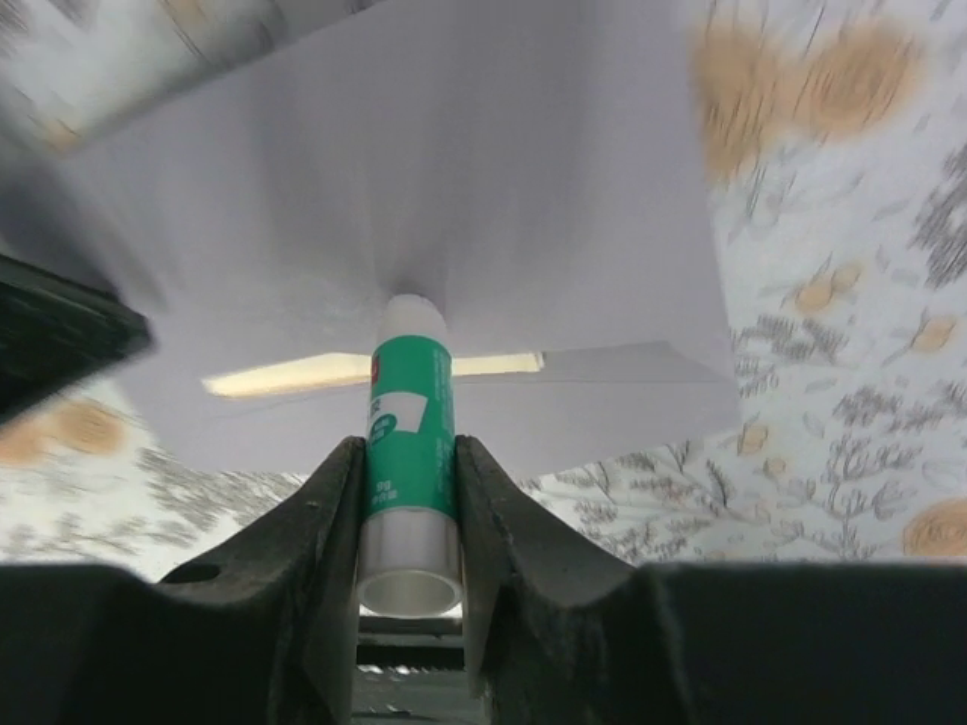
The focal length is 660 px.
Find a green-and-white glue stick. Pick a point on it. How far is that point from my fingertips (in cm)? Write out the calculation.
Where the fingertips would meet: at (410, 450), depth ≈ 14.9 cm
Green-and-white glue stick: at (410, 550), depth ≈ 11.3 cm
Forward = object depth − fingertip depth = 11.3 − 14.9 = -3.6 cm
Right of the fingertips ≈ 0.0 cm
Down from the fingertips ≈ 1.3 cm
Straight-line distance = √(forward² + right² + down²) = √((-3.6)² + 0.0² + 1.3²) = 3.8 cm
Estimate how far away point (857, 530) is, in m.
0.278
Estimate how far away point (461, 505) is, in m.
0.123
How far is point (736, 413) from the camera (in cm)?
24.8
